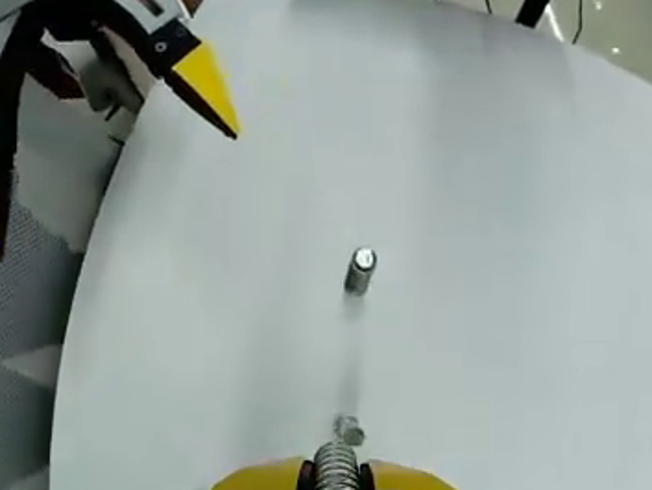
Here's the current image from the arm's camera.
### Which one is deeper in the image, the spot at (335, 404) or the spot at (305, 183)? Use a full sentence.
Of the pair the spot at (305, 183) and the spot at (335, 404), the one farther out is the spot at (305, 183).

### Which is nearer to the camera, would you say: the spot at (590, 239) or the spot at (484, 102)? Use a full sentence.
Between the spot at (590, 239) and the spot at (484, 102), the one more in the foreground is the spot at (590, 239).

### The spot at (161, 237) is how far from the camera? Use cm. Use a full sentence.
Measured from the camera, the spot at (161, 237) is 28.3 centimeters away.

### Estimate the distance from the camera to the spot at (381, 34). Use cm. Use a full sentence.
The distance from the camera to the spot at (381, 34) is 37.6 centimeters.

### What's the camera's distance to the spot at (595, 337)? Use cm. Use a full sentence.
The distance between the lens and the spot at (595, 337) is 26.5 centimeters.

